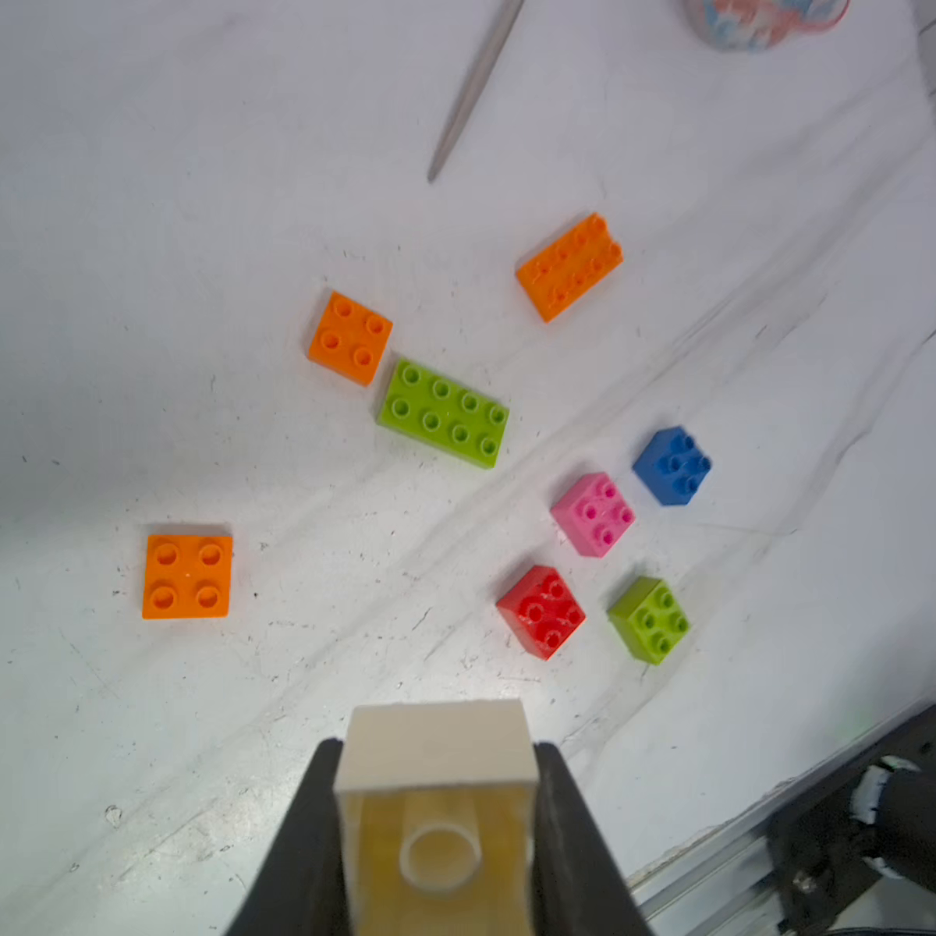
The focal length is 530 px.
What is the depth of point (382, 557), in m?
0.251
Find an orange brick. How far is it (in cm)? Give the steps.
Pixel: (560, 274)
Edge pixels: (553, 243), (588, 289)
Apparent span = sqrt((588 - 553)^2 + (289 - 243)^2) = 58 px
Physical span ≈ 3.0 cm
Distance = focal length * physical span / apparent span = 530 * 3.0 / 58 = 27.4 cm
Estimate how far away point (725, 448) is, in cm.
33.5
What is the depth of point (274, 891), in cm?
6.4
